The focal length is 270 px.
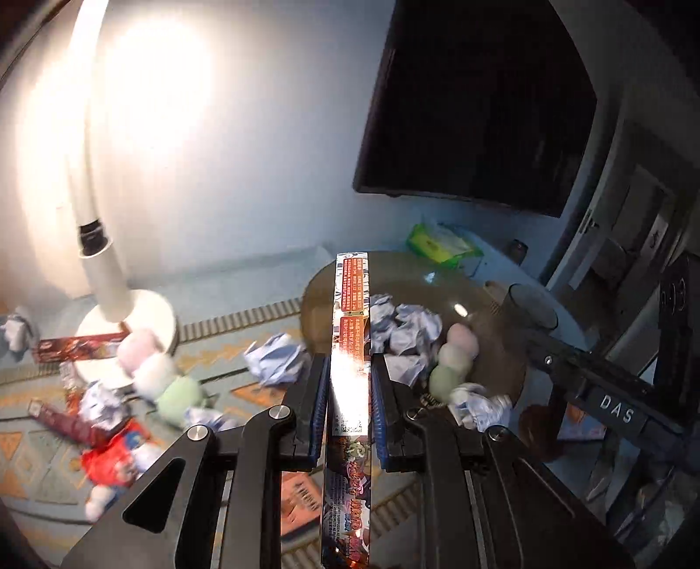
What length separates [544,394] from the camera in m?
0.317

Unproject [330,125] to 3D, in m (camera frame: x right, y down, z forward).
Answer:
(-0.024, -0.236, 0.329)

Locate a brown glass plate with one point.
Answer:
(319, 298)

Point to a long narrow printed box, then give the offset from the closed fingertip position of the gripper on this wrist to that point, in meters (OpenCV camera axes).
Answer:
(351, 350), offset (0.002, -0.010, -0.019)

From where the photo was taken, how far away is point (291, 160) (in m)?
0.340

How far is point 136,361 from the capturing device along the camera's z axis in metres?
0.201

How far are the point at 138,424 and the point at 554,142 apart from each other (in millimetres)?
915

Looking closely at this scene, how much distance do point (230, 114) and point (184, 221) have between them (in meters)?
0.156

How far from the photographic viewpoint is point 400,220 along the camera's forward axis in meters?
0.527

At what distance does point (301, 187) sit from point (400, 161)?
154 mm

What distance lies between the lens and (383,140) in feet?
0.895

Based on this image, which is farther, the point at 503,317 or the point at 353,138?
the point at 353,138

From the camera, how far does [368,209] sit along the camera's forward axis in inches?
18.50

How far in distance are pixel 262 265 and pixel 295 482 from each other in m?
0.320

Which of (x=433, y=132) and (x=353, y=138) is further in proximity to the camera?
(x=353, y=138)

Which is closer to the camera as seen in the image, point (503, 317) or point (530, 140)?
point (503, 317)

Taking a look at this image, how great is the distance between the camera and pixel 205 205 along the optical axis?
0.316 metres

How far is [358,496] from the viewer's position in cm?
7.6

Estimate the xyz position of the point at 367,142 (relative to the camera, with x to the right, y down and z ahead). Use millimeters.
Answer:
(23, -169, 271)
